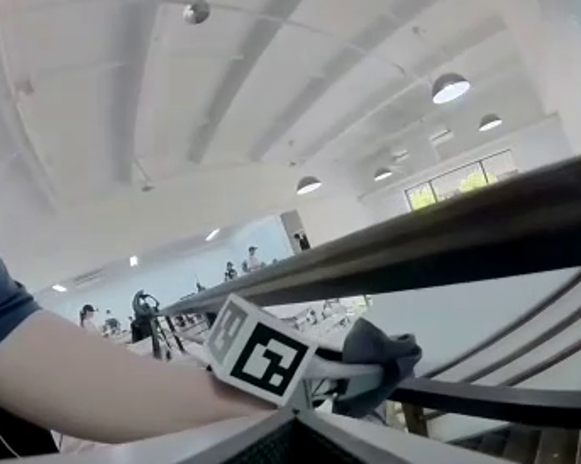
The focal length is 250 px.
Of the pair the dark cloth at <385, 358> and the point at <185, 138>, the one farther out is the point at <185, 138>.
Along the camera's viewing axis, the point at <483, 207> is 17 centimeters out.
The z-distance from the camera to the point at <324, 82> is 416 centimeters.
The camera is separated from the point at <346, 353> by 28 centimeters.
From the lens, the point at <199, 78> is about 340 centimeters away.
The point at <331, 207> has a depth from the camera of 618 centimeters.
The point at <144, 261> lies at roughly 492 centimeters from the camera.
